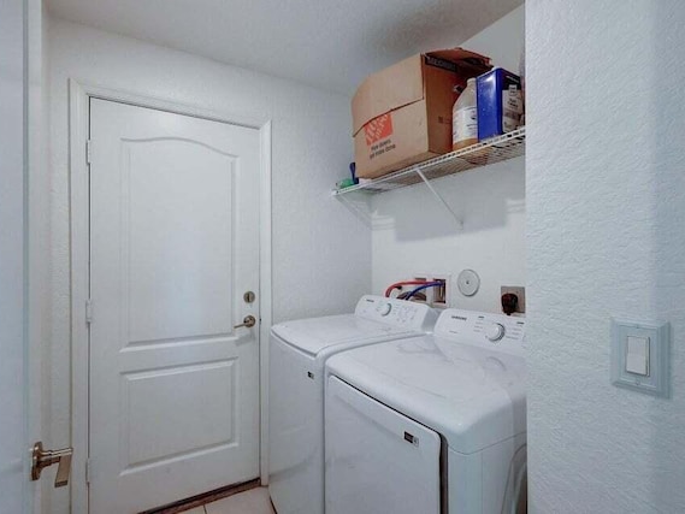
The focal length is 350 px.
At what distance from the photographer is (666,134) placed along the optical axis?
1.83ft

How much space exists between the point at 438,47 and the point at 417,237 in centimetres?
101

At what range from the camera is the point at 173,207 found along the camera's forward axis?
6.18 feet

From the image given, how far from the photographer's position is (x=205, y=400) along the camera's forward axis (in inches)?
77.0

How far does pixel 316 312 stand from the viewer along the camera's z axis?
225 cm

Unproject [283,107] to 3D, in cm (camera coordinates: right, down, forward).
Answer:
(-36, -92, 218)

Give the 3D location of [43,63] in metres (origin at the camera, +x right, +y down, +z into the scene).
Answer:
(-1.24, -0.81, 1.49)

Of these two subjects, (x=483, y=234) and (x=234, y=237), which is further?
(x=234, y=237)

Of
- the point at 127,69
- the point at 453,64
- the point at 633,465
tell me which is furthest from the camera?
the point at 127,69

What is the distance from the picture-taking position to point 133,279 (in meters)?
1.81

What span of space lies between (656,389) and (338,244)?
6.12ft

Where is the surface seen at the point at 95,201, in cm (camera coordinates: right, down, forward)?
(-119, -27, 173)

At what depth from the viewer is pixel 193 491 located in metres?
1.92

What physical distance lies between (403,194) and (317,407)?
1.35 meters

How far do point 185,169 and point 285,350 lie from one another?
1.11 metres

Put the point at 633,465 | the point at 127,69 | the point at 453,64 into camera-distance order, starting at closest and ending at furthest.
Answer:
the point at 633,465 < the point at 453,64 < the point at 127,69

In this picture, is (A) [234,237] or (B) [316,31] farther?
(A) [234,237]

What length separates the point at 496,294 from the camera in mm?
1620

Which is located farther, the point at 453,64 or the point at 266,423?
the point at 266,423

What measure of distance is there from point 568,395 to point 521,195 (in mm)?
1022

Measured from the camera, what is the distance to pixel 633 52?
1.94ft

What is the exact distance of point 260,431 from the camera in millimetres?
2078

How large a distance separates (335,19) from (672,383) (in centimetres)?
176
